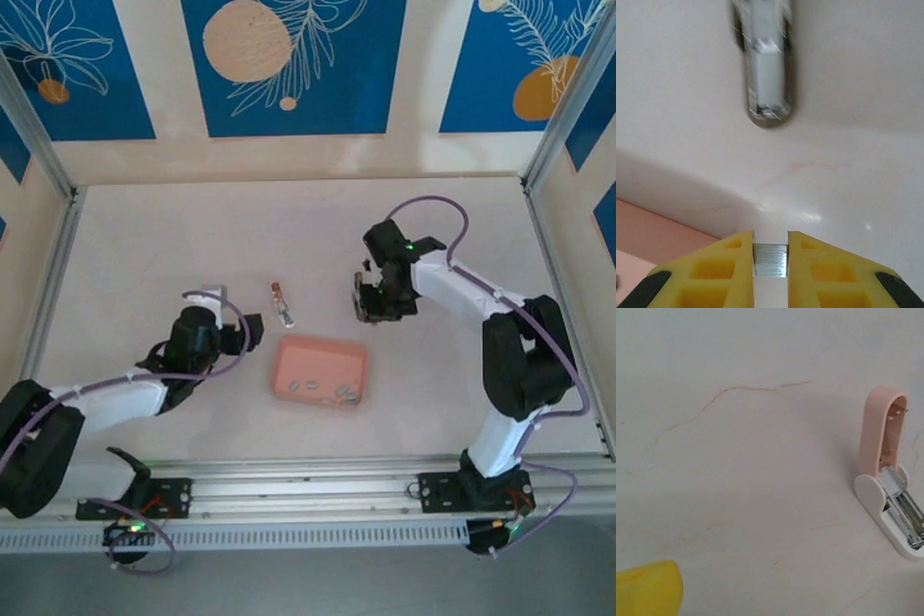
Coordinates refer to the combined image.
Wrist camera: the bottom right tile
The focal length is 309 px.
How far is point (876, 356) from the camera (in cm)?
30.4
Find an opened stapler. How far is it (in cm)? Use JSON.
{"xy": [895, 508], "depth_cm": 19.6}
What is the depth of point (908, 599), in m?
0.184
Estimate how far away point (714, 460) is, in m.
0.194
